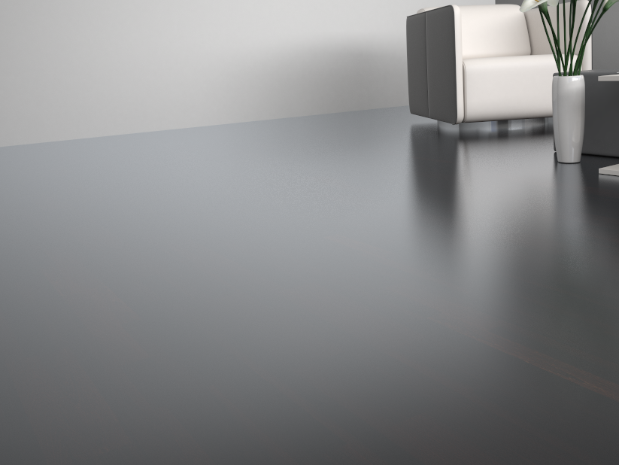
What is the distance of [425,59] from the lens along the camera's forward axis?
12.1ft

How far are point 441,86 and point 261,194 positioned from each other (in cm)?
175

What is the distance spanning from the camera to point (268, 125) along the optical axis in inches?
173

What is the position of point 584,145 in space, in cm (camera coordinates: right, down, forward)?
(105, -33, 248)

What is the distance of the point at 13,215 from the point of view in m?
1.99

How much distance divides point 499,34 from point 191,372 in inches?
136

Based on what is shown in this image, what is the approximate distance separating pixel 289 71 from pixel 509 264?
381cm

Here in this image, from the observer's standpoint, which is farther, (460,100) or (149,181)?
(460,100)

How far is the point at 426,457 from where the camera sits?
2.33 ft

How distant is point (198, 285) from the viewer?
4.18 ft

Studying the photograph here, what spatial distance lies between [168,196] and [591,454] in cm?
167

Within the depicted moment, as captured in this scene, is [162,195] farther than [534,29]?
No

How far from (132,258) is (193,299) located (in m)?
0.33

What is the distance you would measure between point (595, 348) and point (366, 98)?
451cm

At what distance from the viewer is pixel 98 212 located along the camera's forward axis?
1.96m

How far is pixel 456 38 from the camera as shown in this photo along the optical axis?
3.20 meters

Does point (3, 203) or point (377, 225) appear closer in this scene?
point (377, 225)

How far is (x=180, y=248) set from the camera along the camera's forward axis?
1.53 metres

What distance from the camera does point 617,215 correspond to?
1.59m

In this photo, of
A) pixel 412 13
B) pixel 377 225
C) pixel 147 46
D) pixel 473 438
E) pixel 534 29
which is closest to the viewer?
pixel 473 438

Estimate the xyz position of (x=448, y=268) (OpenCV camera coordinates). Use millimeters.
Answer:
(267, 67, 1284)

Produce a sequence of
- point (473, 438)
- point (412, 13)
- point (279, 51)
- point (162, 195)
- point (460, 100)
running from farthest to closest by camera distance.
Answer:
point (412, 13), point (279, 51), point (460, 100), point (162, 195), point (473, 438)

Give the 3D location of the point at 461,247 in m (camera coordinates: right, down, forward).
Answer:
(0.32, 0.03, 1.41)
